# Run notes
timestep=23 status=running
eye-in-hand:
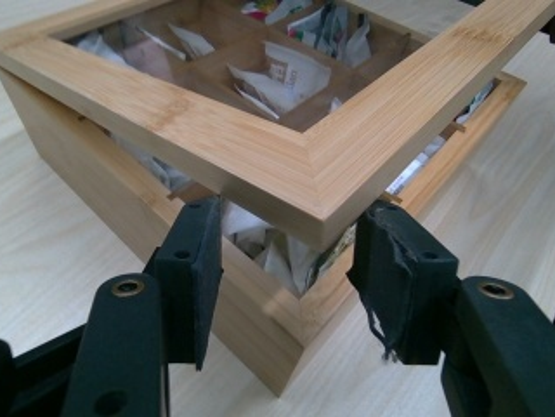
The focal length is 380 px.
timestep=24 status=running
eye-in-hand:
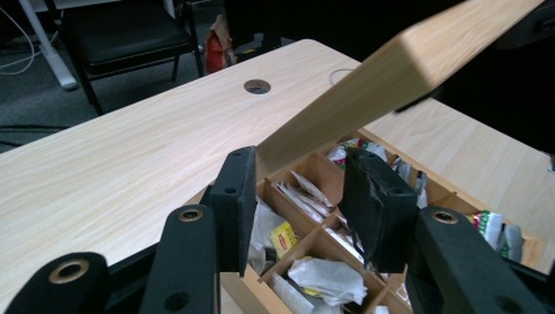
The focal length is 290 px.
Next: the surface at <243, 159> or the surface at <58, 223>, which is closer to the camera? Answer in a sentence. The surface at <243, 159> is nearer the lens.
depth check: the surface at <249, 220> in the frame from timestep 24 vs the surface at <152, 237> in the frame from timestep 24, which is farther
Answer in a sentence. I'd go with the surface at <152, 237> in the frame from timestep 24.
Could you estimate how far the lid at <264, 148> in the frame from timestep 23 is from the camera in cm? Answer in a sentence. That's 9.9 centimetres.
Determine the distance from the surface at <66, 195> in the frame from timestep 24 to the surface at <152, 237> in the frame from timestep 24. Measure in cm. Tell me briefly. Roughly 12.2 centimetres.
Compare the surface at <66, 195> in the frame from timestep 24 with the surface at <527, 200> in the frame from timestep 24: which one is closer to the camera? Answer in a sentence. The surface at <66, 195> in the frame from timestep 24 is the nearer one.
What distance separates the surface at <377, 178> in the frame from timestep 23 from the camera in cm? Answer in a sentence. I'd say 9.4 centimetres.
